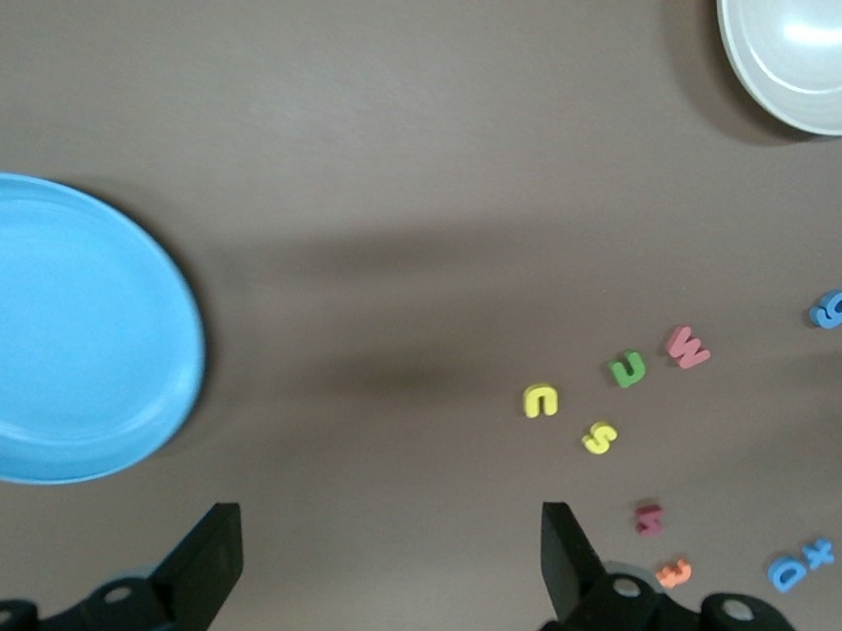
Q: how far left-right is the blue plate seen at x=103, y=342 relative to the hand
A. right 20 centimeters
B. left 20 centimeters
A: B
